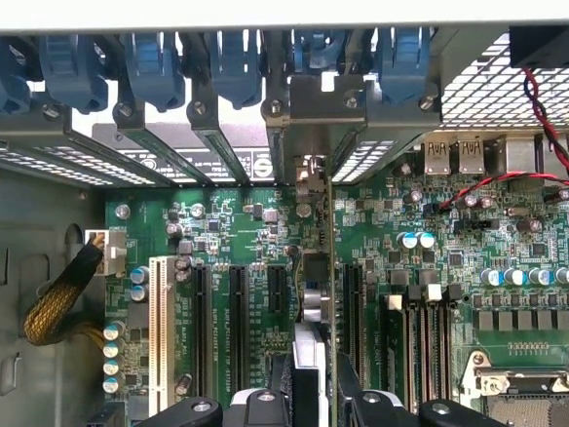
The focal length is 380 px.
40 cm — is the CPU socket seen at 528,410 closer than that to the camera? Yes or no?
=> Yes.
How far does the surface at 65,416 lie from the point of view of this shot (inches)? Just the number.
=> 7.1
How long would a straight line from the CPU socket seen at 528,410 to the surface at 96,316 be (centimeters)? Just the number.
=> 23.8
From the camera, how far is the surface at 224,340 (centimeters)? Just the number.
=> 20.8
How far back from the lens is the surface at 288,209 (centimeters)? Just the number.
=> 21.4
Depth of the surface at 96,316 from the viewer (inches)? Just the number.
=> 8.0
